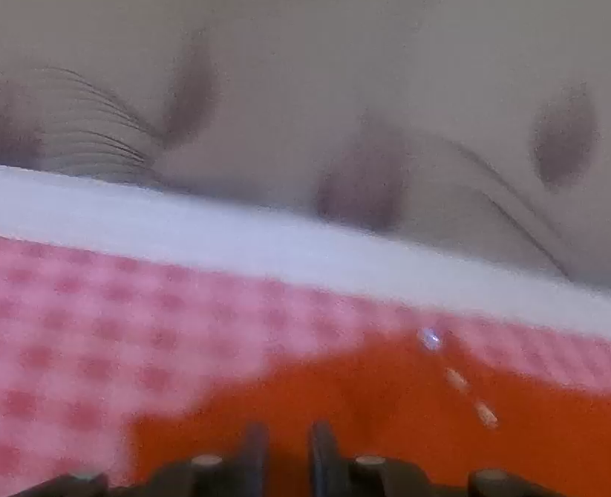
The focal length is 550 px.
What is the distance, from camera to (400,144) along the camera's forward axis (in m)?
0.369

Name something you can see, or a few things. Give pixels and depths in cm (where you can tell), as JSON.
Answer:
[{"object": "garment", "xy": [554, 475]}, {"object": "curtain", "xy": [220, 30], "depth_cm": 30.9}]

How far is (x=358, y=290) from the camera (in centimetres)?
32.0

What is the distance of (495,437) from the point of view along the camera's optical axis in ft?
0.788

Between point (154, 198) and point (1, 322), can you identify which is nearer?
point (1, 322)

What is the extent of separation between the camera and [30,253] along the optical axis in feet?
0.879

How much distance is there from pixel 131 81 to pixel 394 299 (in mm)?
210

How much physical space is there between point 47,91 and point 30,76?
0.64 inches

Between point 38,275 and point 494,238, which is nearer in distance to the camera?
point 38,275

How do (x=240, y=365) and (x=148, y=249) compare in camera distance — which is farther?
(x=148, y=249)

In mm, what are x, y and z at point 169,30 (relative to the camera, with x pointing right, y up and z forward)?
(-80, 132, 306)

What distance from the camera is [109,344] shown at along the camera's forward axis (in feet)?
0.779

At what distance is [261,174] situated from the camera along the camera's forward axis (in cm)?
36.9

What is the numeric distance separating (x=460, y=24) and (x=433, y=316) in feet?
0.608

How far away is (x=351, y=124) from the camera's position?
0.357m

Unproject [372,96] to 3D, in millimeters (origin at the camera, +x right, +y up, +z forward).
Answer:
(43, 99, 346)

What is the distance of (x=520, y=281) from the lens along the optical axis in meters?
0.385

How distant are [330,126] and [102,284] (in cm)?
17.9
